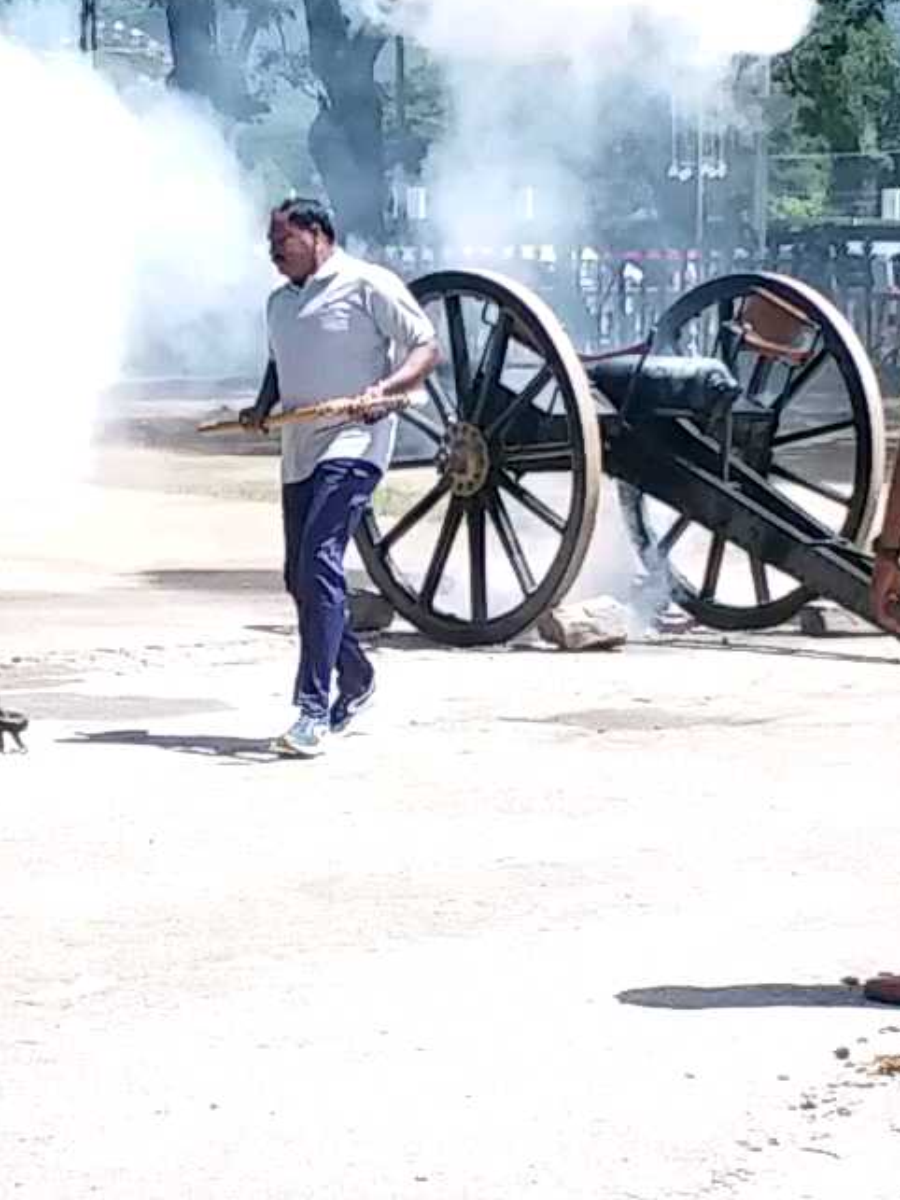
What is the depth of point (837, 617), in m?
13.86
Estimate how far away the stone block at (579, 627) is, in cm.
1292.2
